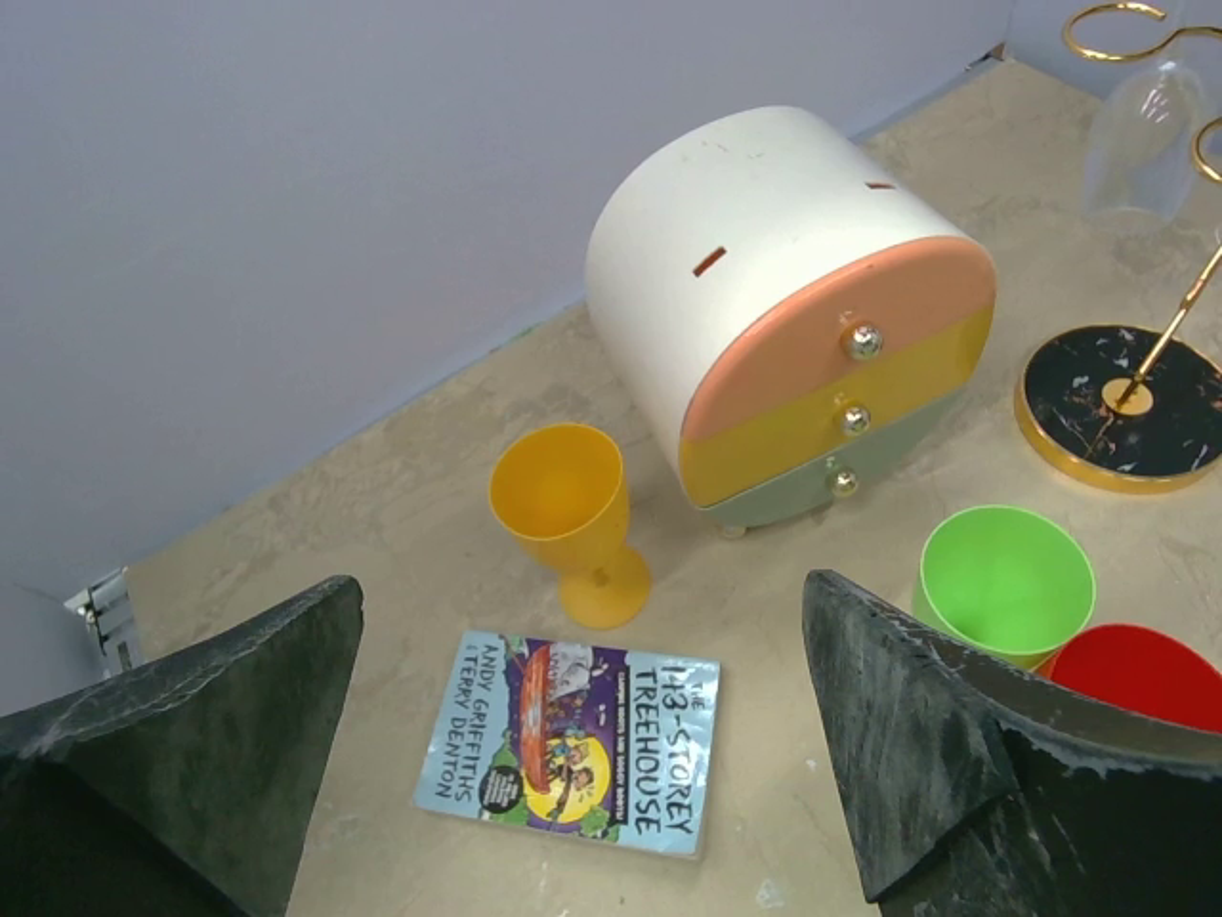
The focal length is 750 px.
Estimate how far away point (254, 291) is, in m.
0.593
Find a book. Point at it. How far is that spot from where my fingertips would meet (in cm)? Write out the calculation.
Where the fingertips would meet: at (579, 590), depth ≈ 14.8 cm
Book: at (579, 740), depth ≈ 51.5 cm
Ahead = object depth - fingertip depth = 51.5 - 14.8 = 36.7 cm
Right of the fingertips ≈ -2.0 cm
Down from the fingertips ≈ 16.6 cm
Distance = sqrt(ahead^2 + right^2 + down^2) = sqrt(36.7^2 + (-2.0)^2 + 16.6^2) = 40.3 cm
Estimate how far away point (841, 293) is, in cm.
39.8
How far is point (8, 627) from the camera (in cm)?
60.0
